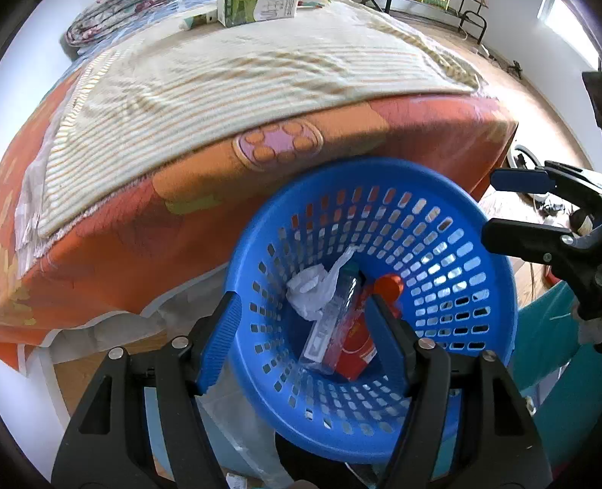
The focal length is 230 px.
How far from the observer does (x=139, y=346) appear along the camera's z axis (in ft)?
1.176

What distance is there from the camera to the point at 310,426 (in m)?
0.128

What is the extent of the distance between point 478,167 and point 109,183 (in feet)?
1.435

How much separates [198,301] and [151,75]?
361mm

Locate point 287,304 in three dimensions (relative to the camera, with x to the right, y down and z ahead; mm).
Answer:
(-20, 90, 343)

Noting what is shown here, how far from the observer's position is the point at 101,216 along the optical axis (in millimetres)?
110

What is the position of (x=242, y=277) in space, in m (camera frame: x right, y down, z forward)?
(-0.041, 0.023, 0.161)

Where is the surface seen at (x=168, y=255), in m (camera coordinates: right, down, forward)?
(-0.110, 0.010, 0.173)

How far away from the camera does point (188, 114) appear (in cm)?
13.3

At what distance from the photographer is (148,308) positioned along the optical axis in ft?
0.824

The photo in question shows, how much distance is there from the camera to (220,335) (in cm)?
8.5

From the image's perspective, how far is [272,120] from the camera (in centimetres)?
13.4

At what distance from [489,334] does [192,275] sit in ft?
1.024

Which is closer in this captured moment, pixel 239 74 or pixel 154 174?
pixel 154 174

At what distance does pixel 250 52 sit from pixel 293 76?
0.064m

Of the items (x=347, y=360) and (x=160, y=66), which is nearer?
(x=160, y=66)

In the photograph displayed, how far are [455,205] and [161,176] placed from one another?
245 millimetres

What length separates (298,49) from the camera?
165mm

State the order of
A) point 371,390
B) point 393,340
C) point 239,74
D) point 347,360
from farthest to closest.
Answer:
point 347,360
point 371,390
point 239,74
point 393,340

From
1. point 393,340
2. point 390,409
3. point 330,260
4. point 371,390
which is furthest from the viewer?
point 330,260

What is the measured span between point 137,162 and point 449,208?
26.8cm

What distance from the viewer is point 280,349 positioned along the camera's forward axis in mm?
264

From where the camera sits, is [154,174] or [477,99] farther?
[477,99]
